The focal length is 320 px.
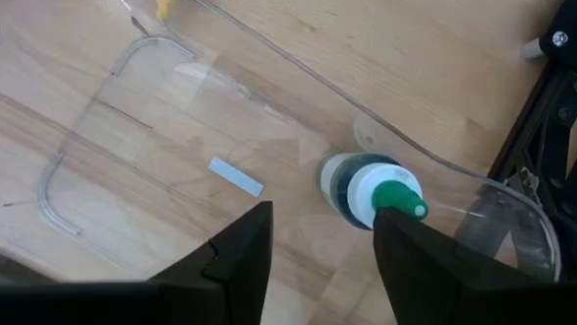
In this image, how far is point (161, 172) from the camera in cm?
21.7

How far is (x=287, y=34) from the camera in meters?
0.218

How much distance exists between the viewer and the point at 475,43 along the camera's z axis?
22.3 cm

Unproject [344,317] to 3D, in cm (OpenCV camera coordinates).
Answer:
(4.0, 11.0, 22.5)

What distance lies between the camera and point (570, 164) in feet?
0.723

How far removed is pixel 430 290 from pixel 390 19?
203 mm

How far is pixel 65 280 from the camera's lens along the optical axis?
0.220m

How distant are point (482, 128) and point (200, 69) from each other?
0.666 ft

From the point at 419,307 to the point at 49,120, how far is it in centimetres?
24.4

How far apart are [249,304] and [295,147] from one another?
153mm

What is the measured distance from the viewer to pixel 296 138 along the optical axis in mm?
220

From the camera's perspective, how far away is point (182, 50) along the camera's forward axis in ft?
0.709

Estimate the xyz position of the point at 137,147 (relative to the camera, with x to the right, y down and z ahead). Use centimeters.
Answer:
(-10.2, -1.0, 21.6)

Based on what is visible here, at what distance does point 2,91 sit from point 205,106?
0.436 feet

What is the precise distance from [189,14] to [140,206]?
0.134 metres

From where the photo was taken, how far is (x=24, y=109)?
21.4 centimetres

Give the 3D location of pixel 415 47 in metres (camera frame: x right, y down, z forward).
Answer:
(0.090, -0.081, 0.221)

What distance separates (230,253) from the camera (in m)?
0.069
